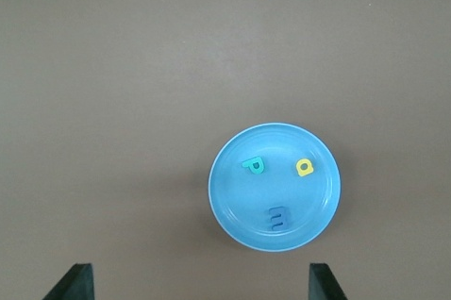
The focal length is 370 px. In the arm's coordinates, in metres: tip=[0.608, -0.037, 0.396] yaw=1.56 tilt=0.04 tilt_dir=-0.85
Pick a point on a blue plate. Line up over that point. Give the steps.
Blue plate: pixel (232, 214)
Spot straight below the gripper: (227, 145)
Gap right in the image ~ 0.005 m
Gap up in the image ~ -0.110 m
Image right, in the arm's axes = (cos(yaw), sin(yaw)) = (cos(1.56), sin(1.56)) = (0.011, 1.000)
Image up, in the arm's axes = (-sin(yaw), cos(yaw)) = (-1.000, 0.011)
Move = gap right * image right + gap up * image up = 0.005 * (0.011, 1.000) + (-0.110) * (-1.000, 0.011) = (0.110, 0.004) m
Target = tip + move = (0.608, -0.037) + (0.110, 0.004) = (0.718, -0.033) m
Distance to move = sqrt(0.110**2 + 0.004**2) = 0.110 m
Lined up to begin with (within 0.02 m)? 0.110 >= 0.02, so no
